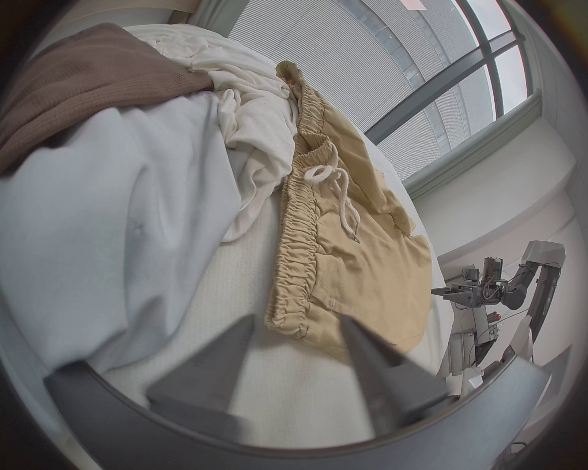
Input: The spot at pixel (395, 299) closer than the spot at pixel (171, 133)?
a. No
b. Yes
Output: a.
Input: please estimate depth for the spot at pixel (324, 364)
a. 3.8 inches
b. 7.2 inches
c. 13.6 inches
Output: a.
Input: how far away is the spot at pixel (302, 212) from the camera in this shot
a. 5.0 inches
b. 7.1 inches
Output: a.
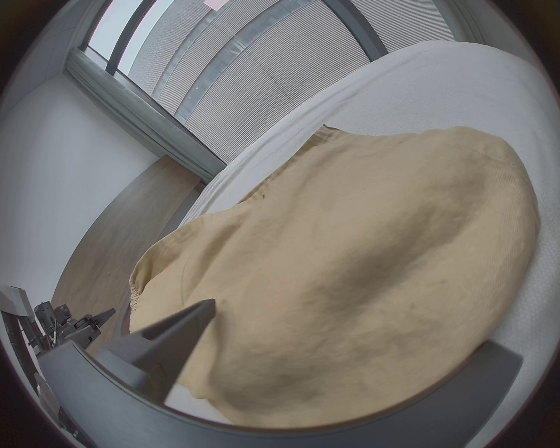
Input: The spot at pixel (222, 89) closer than the spot at pixel (188, 155)?
a. No
b. Yes
Output: b.
Input: please estimate depth for the spot at pixel (329, 151)
a. 2.3 inches
b. 3.5 inches
c. 5.5 inches
Output: c.
Input: how far away is the spot at pixel (150, 137) from the camera in this shot
a. 49.4 inches
b. 34.3 inches
c. 71.2 inches
Output: b.
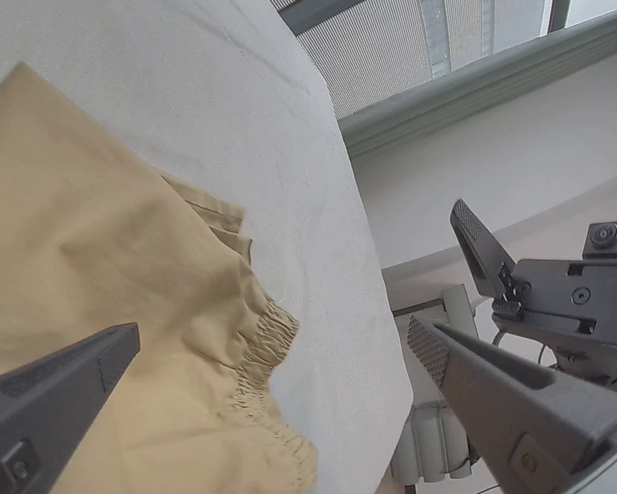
Input: The spot at pixel (272, 59) closer than the spot at pixel (446, 194)?
a. Yes
b. No
Output: a.
Input: please estimate depth for the spot at pixel (12, 147)
a. 1.6 inches
b. 0.9 inches
c. 2.9 inches
Output: c.
Input: how far away is the spot at pixel (495, 209) from the camera in this shot
a. 62.5 inches
b. 36.2 inches
c. 21.0 inches
d. 108.0 inches
Output: a.
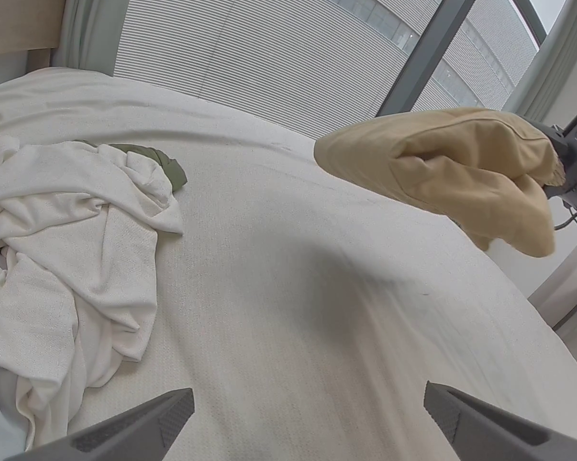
Input: The spot at pixel (236, 393) closer than the spot at pixel (501, 352)?
a. Yes
b. No
Output: a.
Input: please estimate depth for the spot at pixel (432, 77)
a. 19.1 inches
b. 29.0 inches
c. 12.5 inches
d. 44.2 inches
Output: d.
Input: how far away is the spot at pixel (418, 299) from the camera in this shot
a. 13.1 inches
b. 7.3 inches
Output: a.
